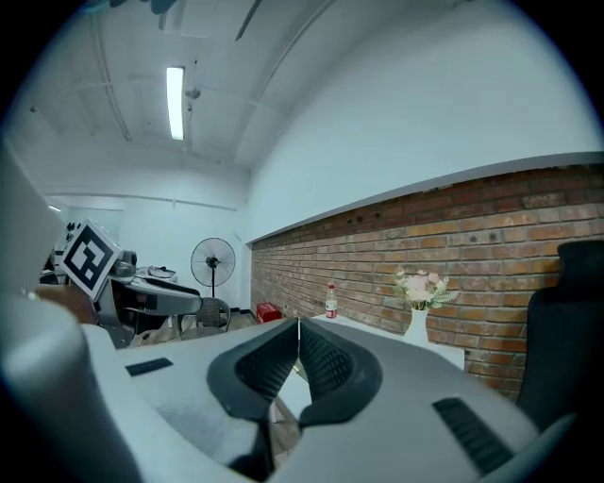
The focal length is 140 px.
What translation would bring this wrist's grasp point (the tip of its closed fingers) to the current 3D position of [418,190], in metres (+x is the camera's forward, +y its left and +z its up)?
(0.382, -0.507, 0.293)

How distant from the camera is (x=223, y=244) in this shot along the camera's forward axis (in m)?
2.073

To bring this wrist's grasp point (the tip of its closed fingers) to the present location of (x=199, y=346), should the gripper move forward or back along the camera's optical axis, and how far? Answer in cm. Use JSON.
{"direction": "back", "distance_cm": 4.8}

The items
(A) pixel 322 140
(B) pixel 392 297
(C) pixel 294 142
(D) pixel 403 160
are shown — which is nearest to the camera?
(D) pixel 403 160

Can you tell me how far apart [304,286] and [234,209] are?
2229mm

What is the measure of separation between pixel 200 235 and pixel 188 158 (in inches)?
62.79

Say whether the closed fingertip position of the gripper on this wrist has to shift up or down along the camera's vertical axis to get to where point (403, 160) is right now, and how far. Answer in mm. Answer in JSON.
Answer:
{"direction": "up", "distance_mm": 410}

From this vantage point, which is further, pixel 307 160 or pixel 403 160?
pixel 307 160

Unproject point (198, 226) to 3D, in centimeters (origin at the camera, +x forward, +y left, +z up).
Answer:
(226.1, 188.6, 34.8)

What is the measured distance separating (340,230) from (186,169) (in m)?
3.086

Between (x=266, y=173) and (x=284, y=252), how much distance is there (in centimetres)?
122.8

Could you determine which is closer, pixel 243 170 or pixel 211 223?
pixel 211 223

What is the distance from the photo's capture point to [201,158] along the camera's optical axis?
226.0 centimetres

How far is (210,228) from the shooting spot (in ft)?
7.806

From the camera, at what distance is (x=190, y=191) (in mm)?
2174

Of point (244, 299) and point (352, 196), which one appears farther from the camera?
point (244, 299)

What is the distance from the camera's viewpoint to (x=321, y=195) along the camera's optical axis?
2.952ft

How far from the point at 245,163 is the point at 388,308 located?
10.701ft

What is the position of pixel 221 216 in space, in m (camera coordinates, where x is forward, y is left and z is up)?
(2.491, 1.546, 0.564)

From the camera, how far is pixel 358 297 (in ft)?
2.530

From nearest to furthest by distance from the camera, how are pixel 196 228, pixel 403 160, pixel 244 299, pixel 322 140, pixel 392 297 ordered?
pixel 403 160 < pixel 392 297 < pixel 322 140 < pixel 196 228 < pixel 244 299

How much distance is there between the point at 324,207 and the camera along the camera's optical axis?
0.874 metres

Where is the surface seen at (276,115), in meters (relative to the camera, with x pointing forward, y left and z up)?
(1.539, 0.343, 1.792)

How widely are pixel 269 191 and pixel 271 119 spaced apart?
3.656 ft

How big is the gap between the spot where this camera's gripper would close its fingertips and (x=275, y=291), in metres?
1.677

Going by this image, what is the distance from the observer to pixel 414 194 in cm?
55.2

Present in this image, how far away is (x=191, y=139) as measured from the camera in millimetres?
1772
